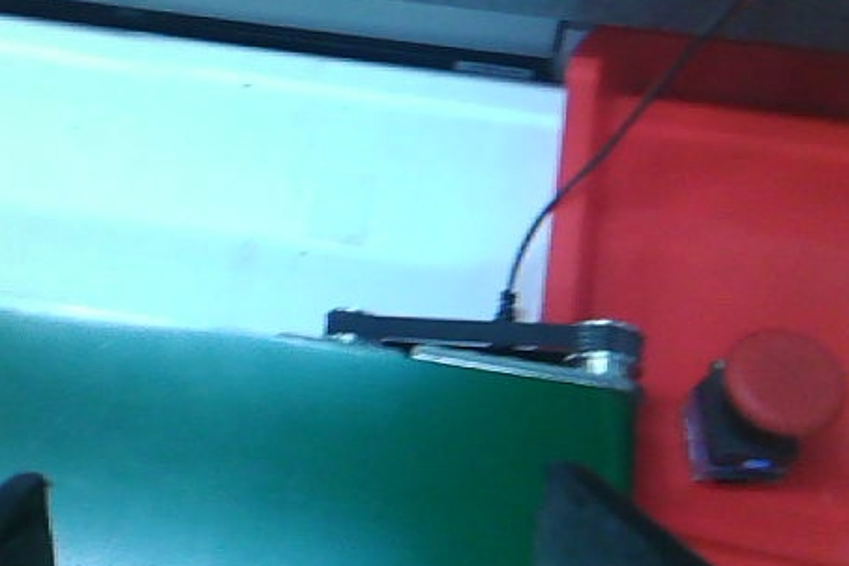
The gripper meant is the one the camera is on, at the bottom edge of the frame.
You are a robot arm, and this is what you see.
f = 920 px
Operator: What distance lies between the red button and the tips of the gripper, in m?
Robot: about 0.248 m
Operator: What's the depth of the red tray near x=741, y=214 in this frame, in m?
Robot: about 0.417 m
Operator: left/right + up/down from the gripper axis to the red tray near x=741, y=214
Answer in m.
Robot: right 0.196 m and down 0.045 m
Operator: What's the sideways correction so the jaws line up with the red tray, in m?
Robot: right 0.196 m
